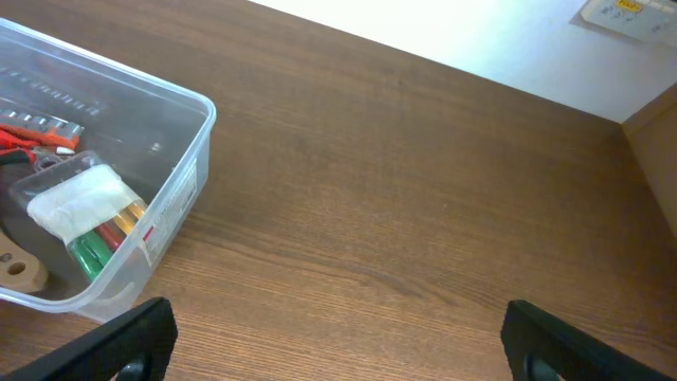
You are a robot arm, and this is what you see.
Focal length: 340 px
Depth-wise, of pixel x=592, y=182 and pixel x=295, y=178, the nearer is pixel x=295, y=178.
Pixel x=267, y=316 appears at a camera distance of 302 millimeters.
In this image, the depth of pixel x=605, y=313 is roughly 398 millimeters.
Between pixel x=592, y=182 and pixel x=295, y=178, the distance is 466 millimeters.
Of pixel x=417, y=113 and pixel x=99, y=214, the camera is farther from pixel x=417, y=113.
